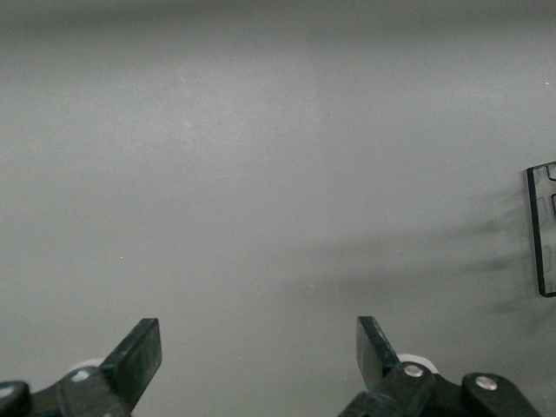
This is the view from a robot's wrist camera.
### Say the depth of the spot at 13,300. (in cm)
around 58.1 cm

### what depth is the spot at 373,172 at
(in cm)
around 55.3 cm

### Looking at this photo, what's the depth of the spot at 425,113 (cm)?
around 54.1 cm

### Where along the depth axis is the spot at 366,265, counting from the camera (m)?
around 0.573 m

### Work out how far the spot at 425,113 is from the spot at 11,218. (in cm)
around 70.7 cm

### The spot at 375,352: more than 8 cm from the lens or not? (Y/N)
Y

